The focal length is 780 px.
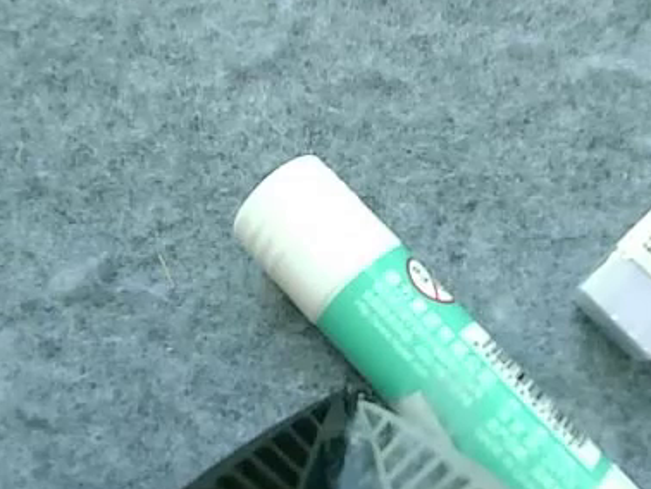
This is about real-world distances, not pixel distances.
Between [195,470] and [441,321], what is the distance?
5.4cm

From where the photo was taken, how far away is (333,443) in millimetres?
118

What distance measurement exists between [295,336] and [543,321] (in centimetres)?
4.4

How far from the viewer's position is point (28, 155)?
0.154m

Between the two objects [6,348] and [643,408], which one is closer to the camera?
[643,408]

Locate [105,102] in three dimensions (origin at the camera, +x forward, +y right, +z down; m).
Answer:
(0.153, -0.041, -0.027)

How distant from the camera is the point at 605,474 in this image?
0.109 metres

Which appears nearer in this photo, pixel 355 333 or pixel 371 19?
pixel 355 333

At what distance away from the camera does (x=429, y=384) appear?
0.117m

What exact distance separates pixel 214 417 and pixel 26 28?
84 millimetres

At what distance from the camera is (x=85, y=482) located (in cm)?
14.3

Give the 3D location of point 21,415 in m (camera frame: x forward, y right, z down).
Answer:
(0.147, -0.056, 0.032)

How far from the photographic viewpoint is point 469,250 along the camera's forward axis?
135 mm

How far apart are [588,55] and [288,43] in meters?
0.054

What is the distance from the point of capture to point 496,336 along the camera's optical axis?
0.434 ft

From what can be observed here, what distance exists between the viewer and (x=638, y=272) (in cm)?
11.6

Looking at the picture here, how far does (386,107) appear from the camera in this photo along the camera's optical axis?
5.57 inches

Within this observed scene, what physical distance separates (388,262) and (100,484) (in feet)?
0.224

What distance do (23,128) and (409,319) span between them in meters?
0.086

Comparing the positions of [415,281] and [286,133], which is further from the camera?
[286,133]

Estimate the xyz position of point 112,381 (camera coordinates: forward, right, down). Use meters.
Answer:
(0.145, -0.039, 0.025)
